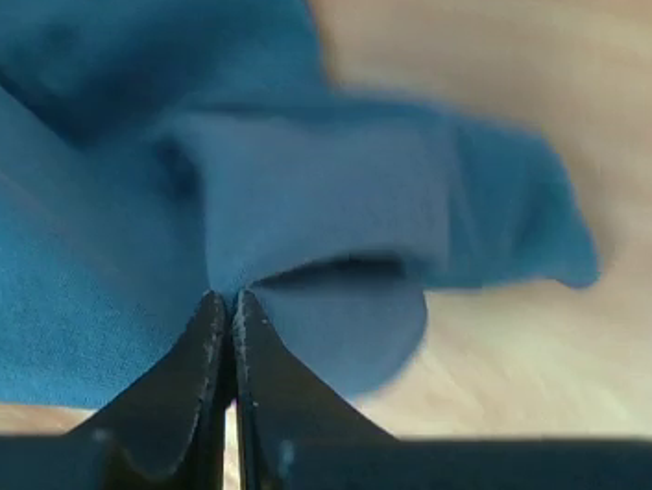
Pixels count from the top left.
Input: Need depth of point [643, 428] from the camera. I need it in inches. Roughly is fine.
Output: 13 in
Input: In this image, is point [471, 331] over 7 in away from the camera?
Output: Yes
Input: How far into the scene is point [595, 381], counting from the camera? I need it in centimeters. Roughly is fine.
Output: 33 cm
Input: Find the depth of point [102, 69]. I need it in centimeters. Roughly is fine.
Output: 35 cm
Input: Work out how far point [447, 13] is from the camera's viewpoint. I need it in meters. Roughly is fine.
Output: 0.33 m
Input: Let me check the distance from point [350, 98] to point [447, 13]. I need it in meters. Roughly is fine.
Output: 0.06 m
